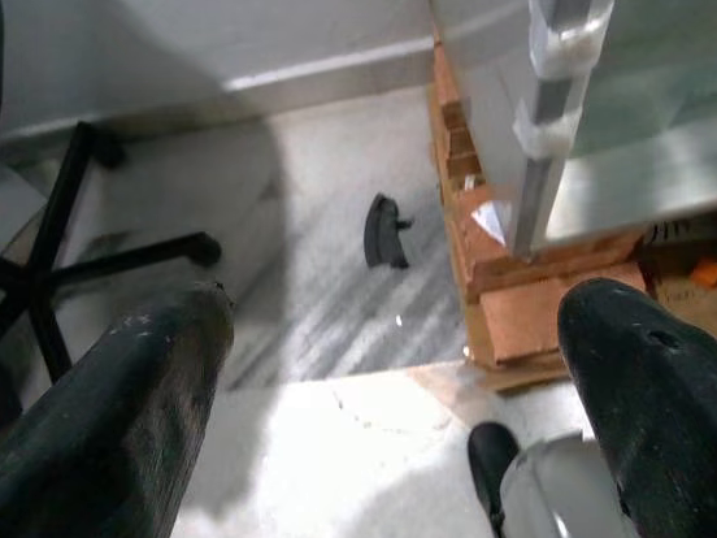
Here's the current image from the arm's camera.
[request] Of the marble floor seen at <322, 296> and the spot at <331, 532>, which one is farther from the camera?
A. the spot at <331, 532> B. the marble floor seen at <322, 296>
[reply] B. the marble floor seen at <322, 296>
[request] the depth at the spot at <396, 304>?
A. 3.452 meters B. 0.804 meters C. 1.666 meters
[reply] B. 0.804 meters
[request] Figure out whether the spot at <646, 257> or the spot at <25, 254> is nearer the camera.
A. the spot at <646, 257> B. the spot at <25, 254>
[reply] A. the spot at <646, 257>
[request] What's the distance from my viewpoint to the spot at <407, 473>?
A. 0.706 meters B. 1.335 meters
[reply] A. 0.706 meters
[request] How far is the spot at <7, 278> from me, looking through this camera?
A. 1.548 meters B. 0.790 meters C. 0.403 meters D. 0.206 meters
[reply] B. 0.790 meters
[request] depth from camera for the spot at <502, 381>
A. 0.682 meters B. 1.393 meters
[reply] A. 0.682 meters
